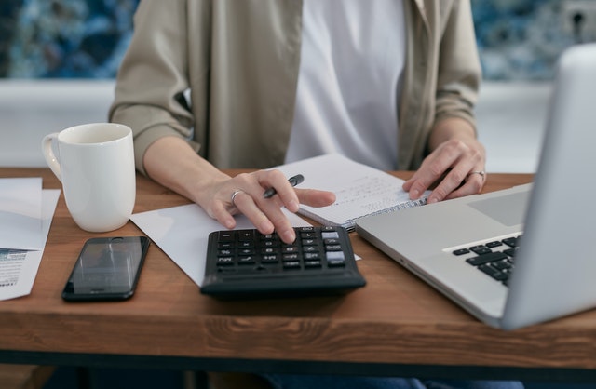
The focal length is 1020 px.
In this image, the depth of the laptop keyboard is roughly 95.8 cm.
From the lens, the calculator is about 94.6 cm away.
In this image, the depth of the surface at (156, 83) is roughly 136.0 cm.
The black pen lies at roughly 109.1 cm from the camera.
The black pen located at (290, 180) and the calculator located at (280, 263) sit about 16.6 cm from each other.
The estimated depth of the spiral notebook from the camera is 118.7 cm.
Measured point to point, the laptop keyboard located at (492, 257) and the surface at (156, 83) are 58.6 cm apart.
